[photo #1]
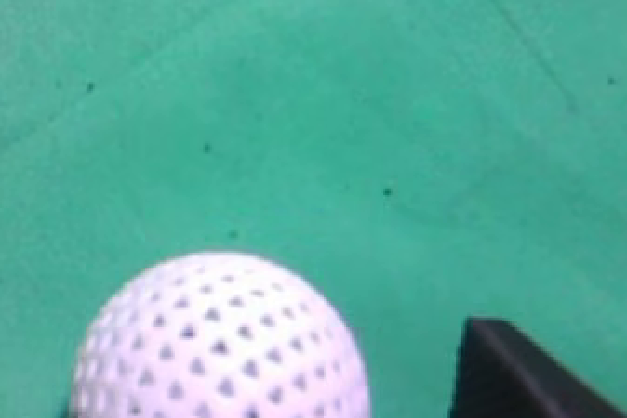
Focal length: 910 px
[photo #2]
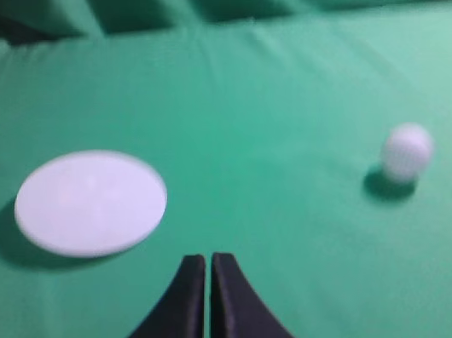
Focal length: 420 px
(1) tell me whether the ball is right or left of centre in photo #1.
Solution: left
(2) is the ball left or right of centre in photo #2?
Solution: right
